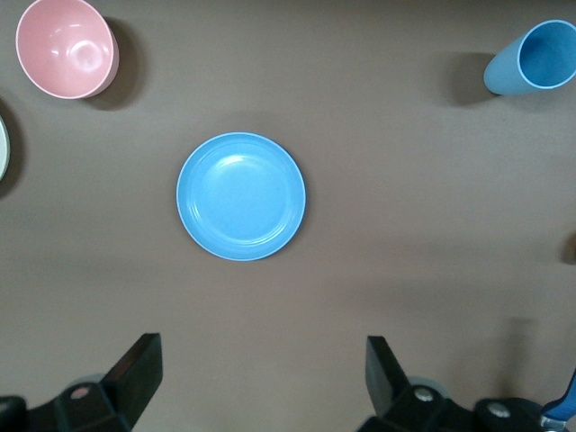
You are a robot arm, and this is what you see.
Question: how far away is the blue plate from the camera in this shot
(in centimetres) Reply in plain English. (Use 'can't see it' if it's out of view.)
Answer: The estimated depth of the blue plate from the camera is 55.5 cm.

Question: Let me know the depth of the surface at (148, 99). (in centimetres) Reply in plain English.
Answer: The surface at (148, 99) is at a depth of 54.0 cm.

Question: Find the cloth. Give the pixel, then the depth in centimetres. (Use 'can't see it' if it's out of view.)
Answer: can't see it

